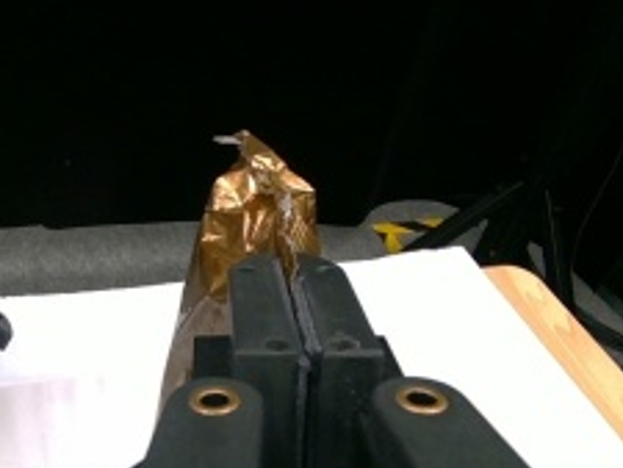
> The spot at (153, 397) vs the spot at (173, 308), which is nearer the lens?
spot at (153, 397)
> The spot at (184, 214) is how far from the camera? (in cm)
128.5
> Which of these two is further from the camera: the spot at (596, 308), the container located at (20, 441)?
spot at (596, 308)
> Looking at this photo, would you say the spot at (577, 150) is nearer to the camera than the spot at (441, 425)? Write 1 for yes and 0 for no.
0
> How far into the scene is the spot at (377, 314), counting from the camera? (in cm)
45.9
